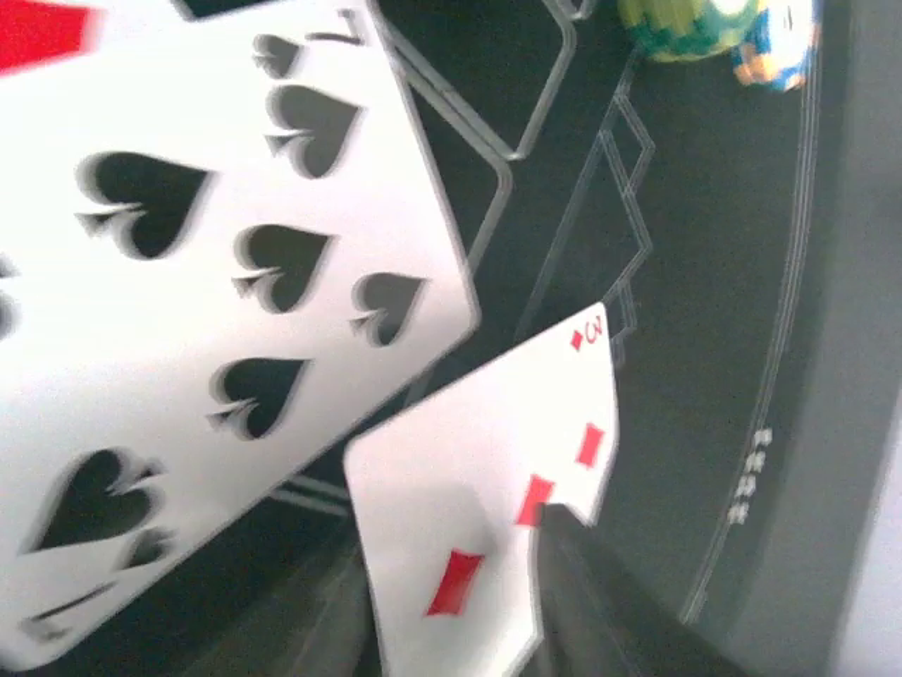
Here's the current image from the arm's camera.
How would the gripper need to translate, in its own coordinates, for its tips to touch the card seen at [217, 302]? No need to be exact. 34 mm left, 44 mm up and 2 mm back in the hand's frame.
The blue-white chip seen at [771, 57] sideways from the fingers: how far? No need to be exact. 93 mm right.
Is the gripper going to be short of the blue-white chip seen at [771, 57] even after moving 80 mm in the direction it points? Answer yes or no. yes
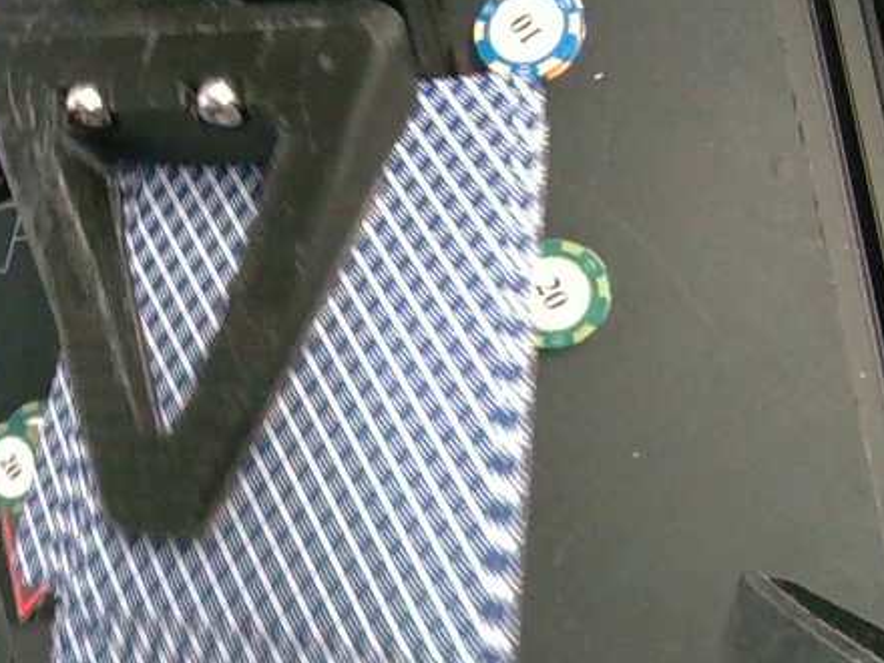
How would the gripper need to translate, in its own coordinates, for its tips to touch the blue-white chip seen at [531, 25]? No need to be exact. 61 mm right, 54 mm up and 255 mm forward in the hand's frame.
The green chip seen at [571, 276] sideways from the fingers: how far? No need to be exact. 73 mm right.
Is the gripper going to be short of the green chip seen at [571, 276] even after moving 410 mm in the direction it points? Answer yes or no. no
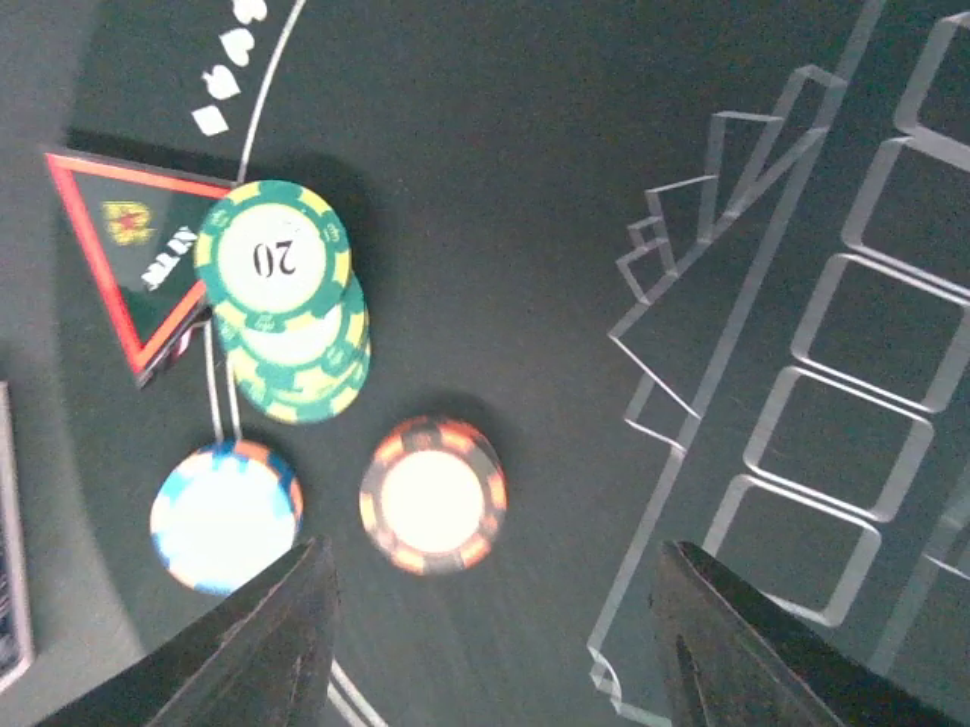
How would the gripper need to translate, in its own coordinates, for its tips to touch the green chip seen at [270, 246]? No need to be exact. 57 mm left, 33 mm up and 77 mm forward in the hand's frame.
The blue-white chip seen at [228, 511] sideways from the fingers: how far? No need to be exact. 74 mm left.
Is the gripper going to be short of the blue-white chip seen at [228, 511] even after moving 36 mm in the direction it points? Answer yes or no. yes
